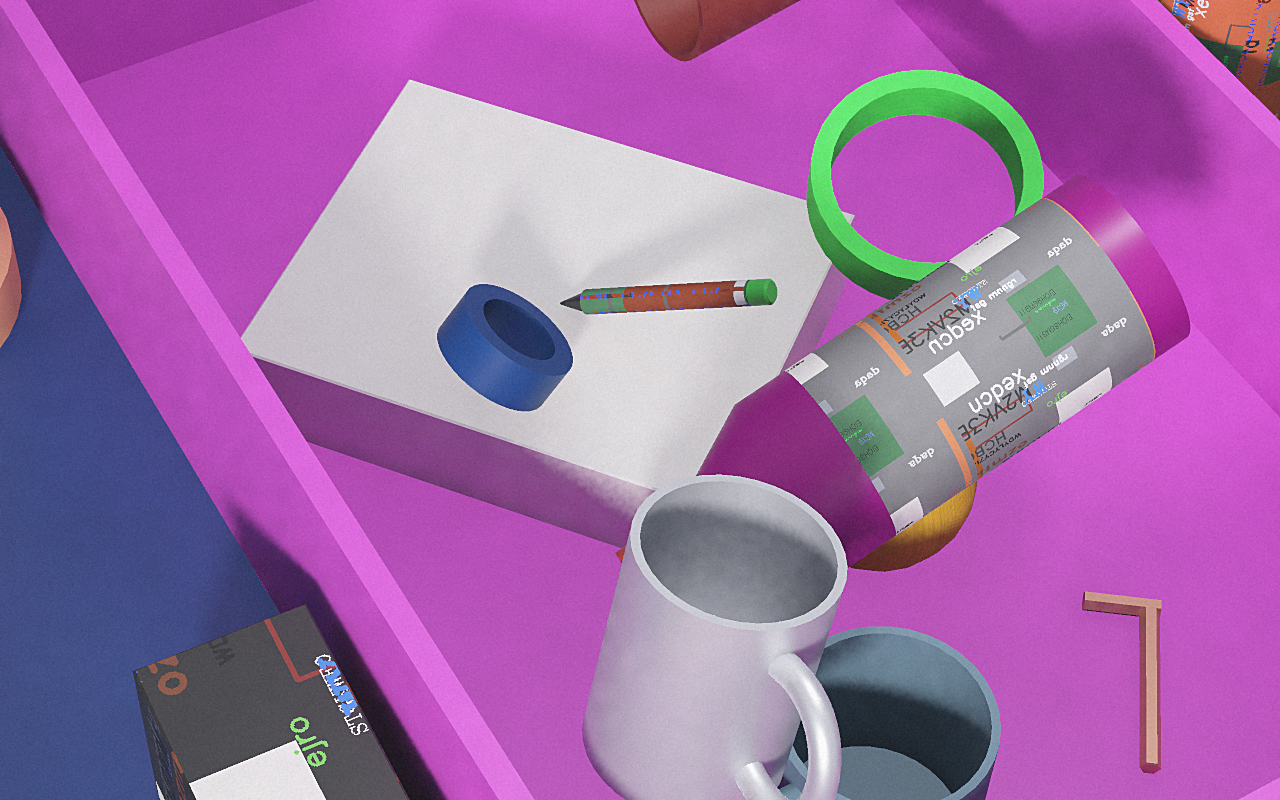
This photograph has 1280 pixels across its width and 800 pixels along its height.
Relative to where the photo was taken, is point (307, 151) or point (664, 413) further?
point (307, 151)

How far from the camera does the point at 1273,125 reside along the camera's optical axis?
101.6cm

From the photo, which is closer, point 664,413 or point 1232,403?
point 664,413

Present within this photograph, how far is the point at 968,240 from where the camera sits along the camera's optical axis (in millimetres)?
1133

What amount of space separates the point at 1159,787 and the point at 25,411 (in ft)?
1.516

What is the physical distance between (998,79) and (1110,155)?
79 mm

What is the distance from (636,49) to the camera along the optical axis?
1201mm

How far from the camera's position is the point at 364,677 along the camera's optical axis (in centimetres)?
91.9

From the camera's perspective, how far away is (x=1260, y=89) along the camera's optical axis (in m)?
1.079

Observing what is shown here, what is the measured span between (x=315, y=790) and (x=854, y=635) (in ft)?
0.621

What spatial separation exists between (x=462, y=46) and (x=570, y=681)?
341mm

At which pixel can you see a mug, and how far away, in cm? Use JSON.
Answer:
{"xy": [709, 673], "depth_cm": 80.5}

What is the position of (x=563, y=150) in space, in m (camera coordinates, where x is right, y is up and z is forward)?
(-0.031, 0.102, 1.098)

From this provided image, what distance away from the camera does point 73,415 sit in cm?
106.2

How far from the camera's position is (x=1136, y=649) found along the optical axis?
3.292 feet

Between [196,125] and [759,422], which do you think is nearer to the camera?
[759,422]

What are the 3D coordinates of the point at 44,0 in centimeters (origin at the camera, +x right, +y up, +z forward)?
(-25.2, 16.9, 113.2)

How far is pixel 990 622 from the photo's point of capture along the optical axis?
1009 millimetres
